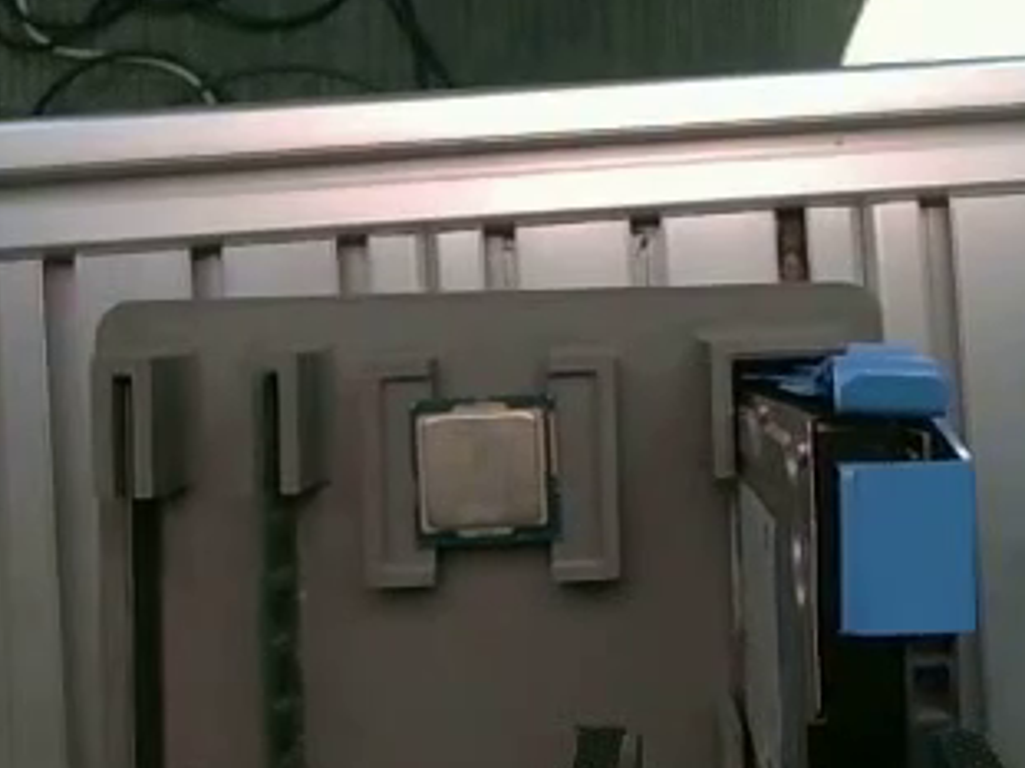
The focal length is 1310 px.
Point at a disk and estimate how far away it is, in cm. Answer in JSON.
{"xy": [822, 558], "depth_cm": 20.1}
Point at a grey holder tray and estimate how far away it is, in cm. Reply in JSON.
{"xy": [219, 558], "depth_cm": 34.0}
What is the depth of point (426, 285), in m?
0.35
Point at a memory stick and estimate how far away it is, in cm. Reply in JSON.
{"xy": [281, 627], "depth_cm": 32.6}
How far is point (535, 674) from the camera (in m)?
0.34
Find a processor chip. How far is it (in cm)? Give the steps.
Location: (482, 469)
Opposite edges: (482, 400), (482, 538)
Apparent span = 538 − 400 = 138 px
True span ≈ 3.5 cm
Depth = focal length × true span ÷ apparent span = 1310 × 3.5 ÷ 138 = 33.2 cm
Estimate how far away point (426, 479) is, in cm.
33.3
